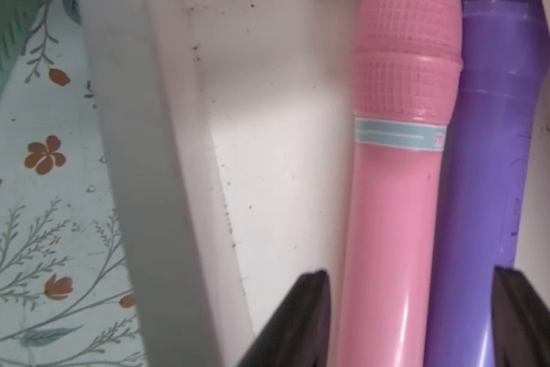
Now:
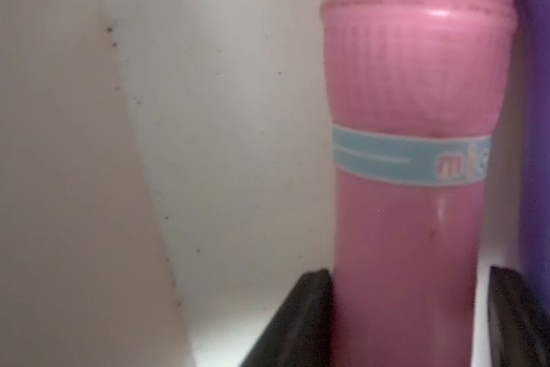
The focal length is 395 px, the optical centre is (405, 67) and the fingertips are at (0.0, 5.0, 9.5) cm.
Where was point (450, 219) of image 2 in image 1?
[426, 168]
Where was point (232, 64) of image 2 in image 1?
[282, 77]
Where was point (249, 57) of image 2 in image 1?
[293, 73]
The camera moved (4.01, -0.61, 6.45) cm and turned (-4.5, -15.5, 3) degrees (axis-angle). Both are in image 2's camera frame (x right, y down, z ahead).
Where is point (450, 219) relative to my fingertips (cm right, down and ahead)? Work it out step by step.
Match in image 1: (426, 168)
Lens distortion: small
Corrected for the turn = (426, 168) rotated by (4.5, 15.5, -3) degrees = (541, 136)
Parallax in x = 541 - 450 = 91 px
Pixels from centre = 541 - 405 = 136 px
Depth = (focal length × move right - pixels from centre × move ahead) / parallax = (395 × 4.01 - 136 × 6.45) / 91 = (1583.95 - 877.2) / 91 = 706.75 / 91 = 7.8 cm
Right of the camera ≈ 0.9 cm
Down from the camera ≈ 2.8 cm
From the fingertips = (right, down, depth) - fingertips = (0.9, 2.8, 7.8) - (0.0, 5.0, 9.5) = (0.9, -2.2, -1.7) cm
Between the fingers? no
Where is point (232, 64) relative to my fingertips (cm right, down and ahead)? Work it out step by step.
Match in image 1: (282, 77)
Lens distortion: small
Corrected for the turn = (282, 77) rotated by (4.5, 15.5, -3) degrees = (392, 49)
Parallax in x = 392 - 232 = 160 px
Pixels from centre = 392 - 405 = -13 px
Depth = (focal length × move right - pixels from centre × move ahead) / parallax = (395 × 4.01 - (-13) × 6.45) / 160 = (1583.95 - (-83.85)) / 160 = 1667.8 / 160 = 10.4 cm
Right of the camera = (x - centre x) × depth / focal length = (232 - 405) × 10.4 / 395 = -4.6 cm
Down from the camera = (y - centre y) × depth / focal length = (64 - 67) × 10.4 / 395 = -0.1 cm
From the fingertips = (right, down, depth) - fingertips = (-4.6, -0.1, 10.4) - (0.0, 5.0, 9.5) = (-4.6, -5.1, 0.9) cm
Between the fingers? no
